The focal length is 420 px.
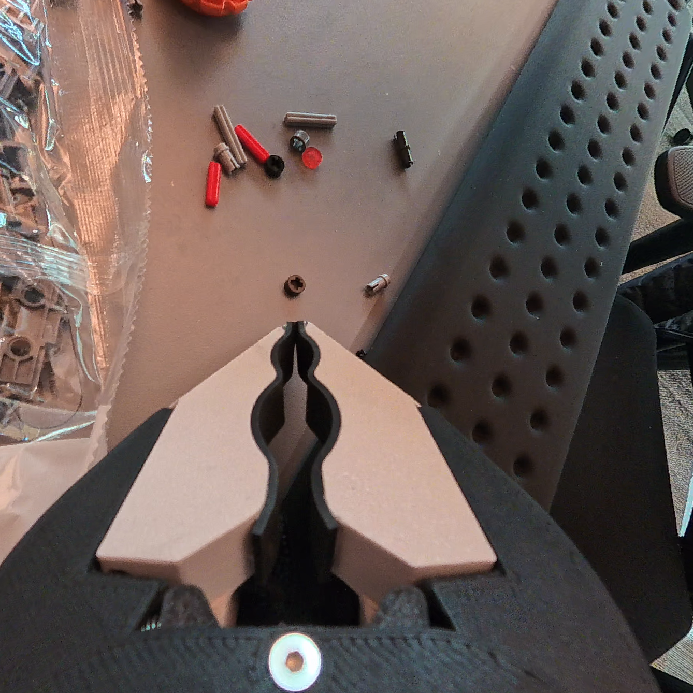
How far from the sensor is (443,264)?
0.580ft

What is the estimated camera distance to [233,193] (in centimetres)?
15.8

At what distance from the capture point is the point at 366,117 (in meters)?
0.199

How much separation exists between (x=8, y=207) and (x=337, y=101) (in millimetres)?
142

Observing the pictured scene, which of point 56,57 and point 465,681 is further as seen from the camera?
point 56,57

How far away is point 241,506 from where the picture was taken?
0.226 feet

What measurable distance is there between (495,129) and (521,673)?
9.13 inches

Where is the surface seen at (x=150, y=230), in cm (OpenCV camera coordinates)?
(-6.8, -4.0, 13.9)

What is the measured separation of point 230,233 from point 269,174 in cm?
3.1

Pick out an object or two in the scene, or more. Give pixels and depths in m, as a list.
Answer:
- black perforated plate [554,198]: 0.212 m
- dark round pin [294,286]: 0.163 m

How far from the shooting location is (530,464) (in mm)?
173

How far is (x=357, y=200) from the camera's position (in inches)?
7.35

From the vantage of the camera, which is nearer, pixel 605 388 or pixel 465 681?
pixel 465 681

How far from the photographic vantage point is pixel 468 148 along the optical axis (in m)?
0.230

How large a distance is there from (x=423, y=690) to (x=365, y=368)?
7.2cm

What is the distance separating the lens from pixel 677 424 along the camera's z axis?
1.618 meters

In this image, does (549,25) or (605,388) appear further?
(605,388)

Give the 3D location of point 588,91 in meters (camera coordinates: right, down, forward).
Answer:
(0.123, -0.132, 0.245)
